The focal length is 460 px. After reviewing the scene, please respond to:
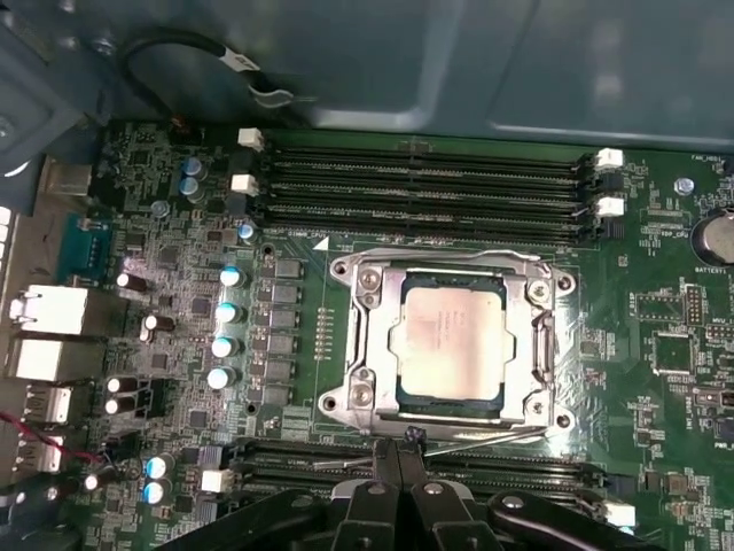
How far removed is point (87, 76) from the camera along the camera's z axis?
0.156 meters

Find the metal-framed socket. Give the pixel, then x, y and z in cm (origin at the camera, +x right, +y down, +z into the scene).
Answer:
(365,333), at (0.0, 2.1, 18.6)

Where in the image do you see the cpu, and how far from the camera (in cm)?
[447, 346], 18.2 cm

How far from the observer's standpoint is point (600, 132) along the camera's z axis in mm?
194

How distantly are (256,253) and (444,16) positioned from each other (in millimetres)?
116

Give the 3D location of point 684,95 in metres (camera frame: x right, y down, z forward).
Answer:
(0.117, -0.068, 0.165)

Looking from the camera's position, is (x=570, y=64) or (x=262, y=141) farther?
(x=262, y=141)

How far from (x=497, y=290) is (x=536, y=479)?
7.6 cm

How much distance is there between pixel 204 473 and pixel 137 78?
0.488ft

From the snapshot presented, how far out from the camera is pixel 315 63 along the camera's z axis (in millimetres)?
167

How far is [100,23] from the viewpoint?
146mm

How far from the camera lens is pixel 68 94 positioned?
0.148 meters

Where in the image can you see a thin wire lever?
[493, 441]

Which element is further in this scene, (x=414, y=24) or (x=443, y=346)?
(x=443, y=346)

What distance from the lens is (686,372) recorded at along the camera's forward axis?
0.186 meters

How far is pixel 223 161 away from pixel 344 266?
7.4 cm

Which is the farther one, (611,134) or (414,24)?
(611,134)

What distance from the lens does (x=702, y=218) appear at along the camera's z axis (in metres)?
0.196

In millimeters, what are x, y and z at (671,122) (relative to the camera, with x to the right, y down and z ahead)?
(125, -65, 183)

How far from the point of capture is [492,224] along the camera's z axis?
196 mm
